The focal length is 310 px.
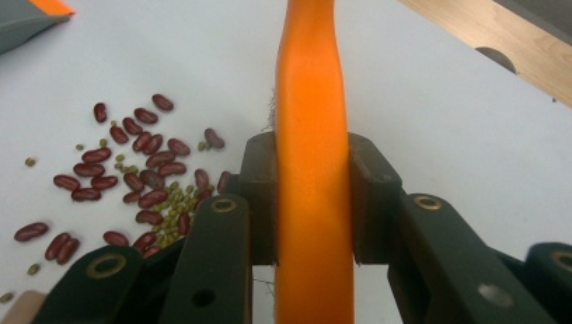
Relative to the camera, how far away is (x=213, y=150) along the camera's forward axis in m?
0.20

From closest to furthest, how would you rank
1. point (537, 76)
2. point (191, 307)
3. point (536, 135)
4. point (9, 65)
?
point (191, 307)
point (9, 65)
point (536, 135)
point (537, 76)

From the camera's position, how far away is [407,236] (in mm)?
69

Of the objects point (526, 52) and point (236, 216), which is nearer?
point (236, 216)

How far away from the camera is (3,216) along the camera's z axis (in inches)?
6.77

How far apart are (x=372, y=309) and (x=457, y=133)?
0.14 meters

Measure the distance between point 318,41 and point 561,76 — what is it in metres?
0.33

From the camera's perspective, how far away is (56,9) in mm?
219

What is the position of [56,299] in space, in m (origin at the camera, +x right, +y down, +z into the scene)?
(-0.039, 0.023, 0.051)

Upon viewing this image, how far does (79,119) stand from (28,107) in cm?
3.3

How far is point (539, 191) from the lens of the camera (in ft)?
0.74

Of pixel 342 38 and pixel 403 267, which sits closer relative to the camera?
pixel 403 267

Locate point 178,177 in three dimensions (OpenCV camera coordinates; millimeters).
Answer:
(-68, 10, 193)

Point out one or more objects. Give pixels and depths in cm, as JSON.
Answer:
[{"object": "beans", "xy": [142, 176], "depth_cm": 18.8}, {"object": "handle", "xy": [313, 98], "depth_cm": 8.1}]

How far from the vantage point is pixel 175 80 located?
217 millimetres

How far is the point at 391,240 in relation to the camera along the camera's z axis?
7.9cm

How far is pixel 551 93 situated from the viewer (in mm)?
280

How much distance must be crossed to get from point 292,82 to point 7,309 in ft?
0.63
